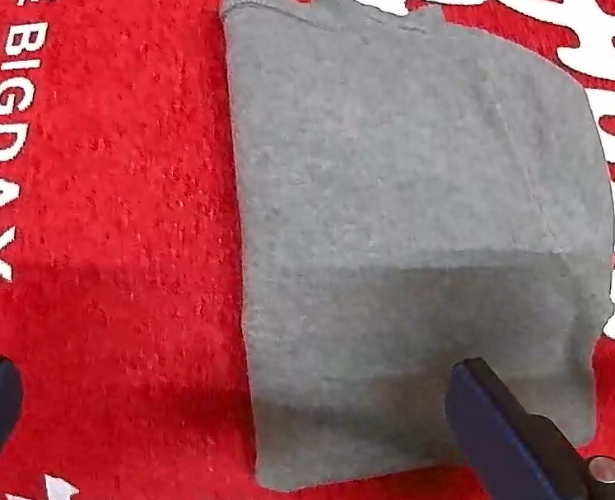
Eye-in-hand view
Question: Give me the depth of the point at (38, 440). A rough figure will do.
Answer: 0.28 meters.

Question: How far does the camera sit from the point at (246, 277)? A rough figure will do.
Answer: 0.26 meters.

Question: dist the point at (444, 86) to the point at (469, 156)? A rough figure will do.
Answer: 0.05 meters.

Question: Find the distance between the point at (444, 86) and the camera. A rough figure will do.
Answer: 0.29 meters.

Question: Work out how far the point at (361, 104) is from the camera's viewpoint. A rough figure will do.
Answer: 0.28 meters.

Question: How far back from the lens is the point at (469, 156)? A rough figure will do.
Answer: 0.28 meters.

Question: How far into the scene is the point at (315, 23), counting from the camera? A rough figure will do.
Answer: 0.29 meters.

